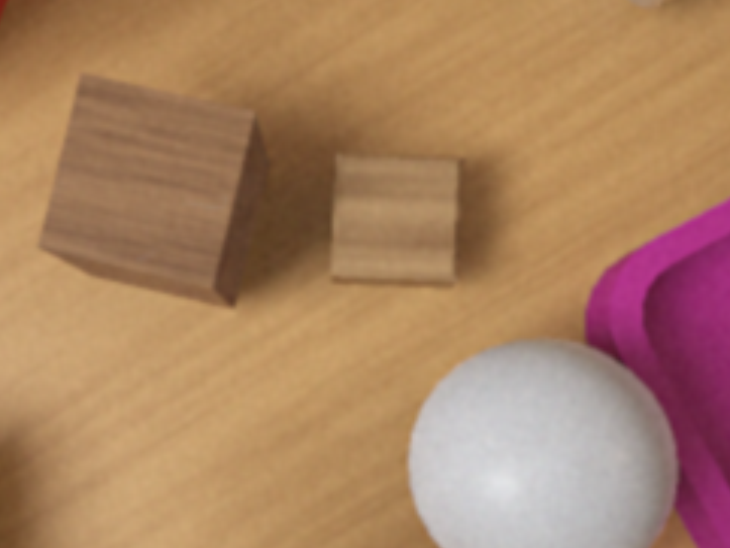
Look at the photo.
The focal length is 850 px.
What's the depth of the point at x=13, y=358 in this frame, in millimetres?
The point at x=13, y=358 appears at a camera distance of 164 mm.

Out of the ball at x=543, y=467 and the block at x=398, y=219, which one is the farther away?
Comparing the ball at x=543, y=467 with the block at x=398, y=219, the object at greater depth is the block.

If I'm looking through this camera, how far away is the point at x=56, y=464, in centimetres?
From the lens, the point at x=56, y=464 is about 16.0 cm away.

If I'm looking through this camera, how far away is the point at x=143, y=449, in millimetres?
In camera coordinates, the point at x=143, y=449 has a depth of 162 mm.

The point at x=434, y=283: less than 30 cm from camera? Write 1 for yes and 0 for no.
1

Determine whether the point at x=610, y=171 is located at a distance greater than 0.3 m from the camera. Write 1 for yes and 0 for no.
0

